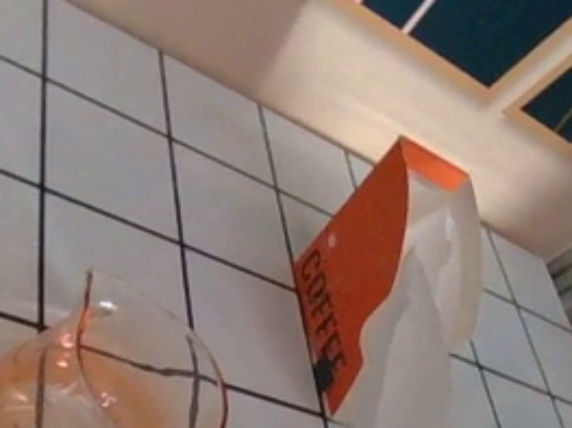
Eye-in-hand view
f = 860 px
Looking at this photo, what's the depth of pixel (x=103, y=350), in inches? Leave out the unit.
17.0
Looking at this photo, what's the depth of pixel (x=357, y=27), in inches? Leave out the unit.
28.0
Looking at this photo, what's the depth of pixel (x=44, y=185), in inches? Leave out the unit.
19.5
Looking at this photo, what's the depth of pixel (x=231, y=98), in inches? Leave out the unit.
27.9
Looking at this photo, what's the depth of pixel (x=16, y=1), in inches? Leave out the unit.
23.3
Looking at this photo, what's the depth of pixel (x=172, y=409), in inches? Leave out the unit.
17.7
